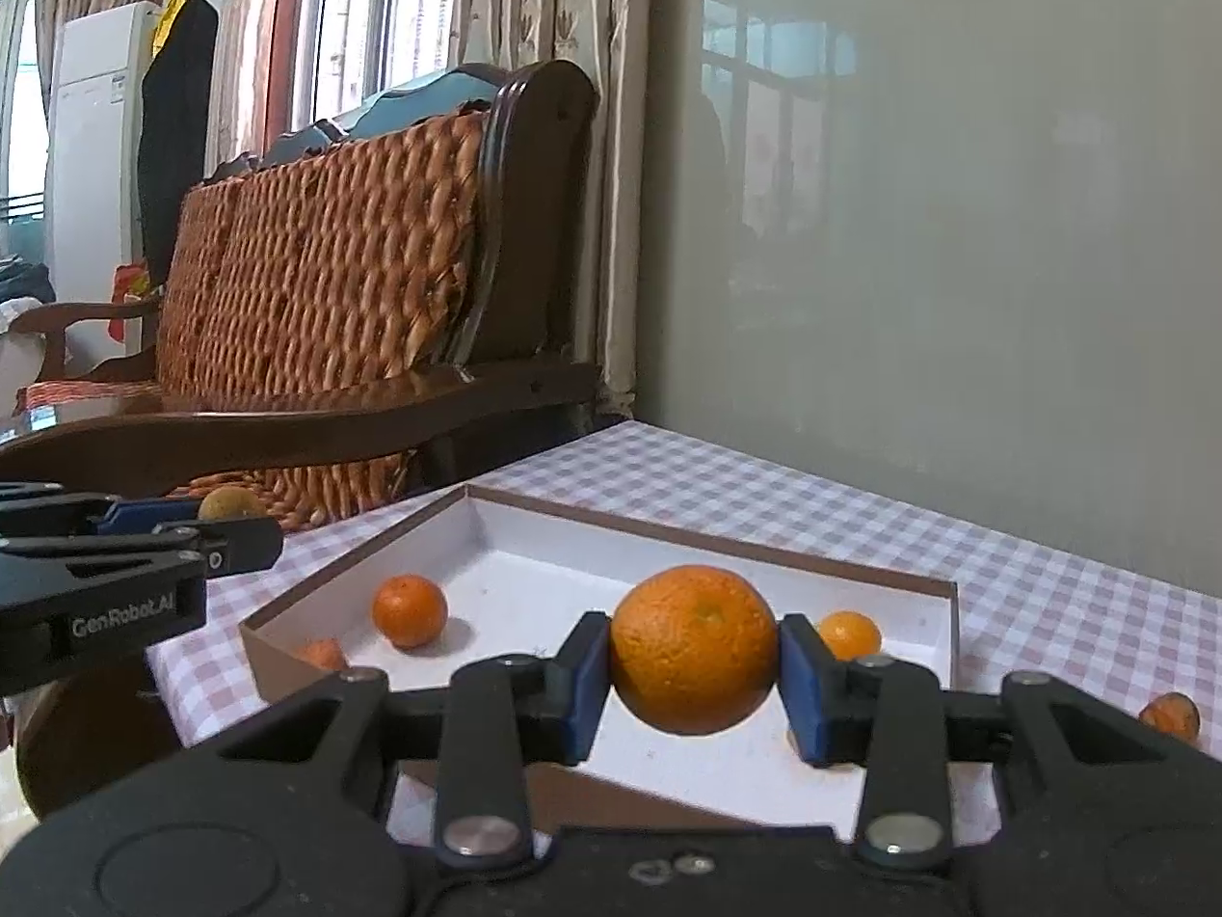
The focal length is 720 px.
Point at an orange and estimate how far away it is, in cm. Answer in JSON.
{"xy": [694, 638], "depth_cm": 12.4}
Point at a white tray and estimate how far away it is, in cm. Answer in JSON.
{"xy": [518, 564], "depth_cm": 46.4}
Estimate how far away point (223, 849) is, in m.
0.046
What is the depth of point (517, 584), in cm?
44.0
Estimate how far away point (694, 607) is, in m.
0.129
